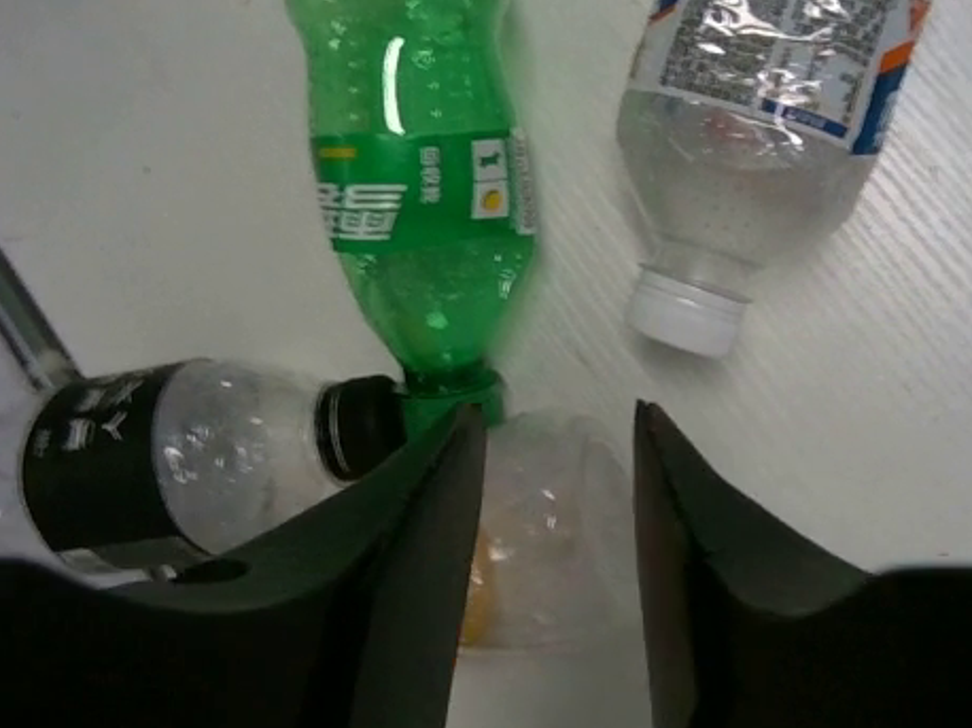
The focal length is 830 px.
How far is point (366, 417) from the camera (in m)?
0.25
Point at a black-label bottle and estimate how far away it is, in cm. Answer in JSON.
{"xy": [115, 448], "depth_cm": 23.3}
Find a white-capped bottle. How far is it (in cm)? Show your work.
Location: (784, 45)
Opposite edges: (650, 15), (897, 101)
Size in the image = sqrt((897 - 650)^2 + (101 - 15)^2) = 262 px
Real size: about 6.4 cm
Depth = focal length * real size / size in the image = 830 * 6.4 / 262 = 20.3 cm
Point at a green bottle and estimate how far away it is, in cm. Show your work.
Location: (417, 170)
Opposite edges: (313, 159), (519, 129)
Size in the image = sqrt((519 - 313)^2 + (159 - 129)^2) = 208 px
Real size: about 5.7 cm
Depth = focal length * real size / size in the image = 830 * 5.7 / 208 = 22.7 cm
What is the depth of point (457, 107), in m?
0.22
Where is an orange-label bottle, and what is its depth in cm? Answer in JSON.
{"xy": [531, 542], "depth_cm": 22.0}
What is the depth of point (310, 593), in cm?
6.7
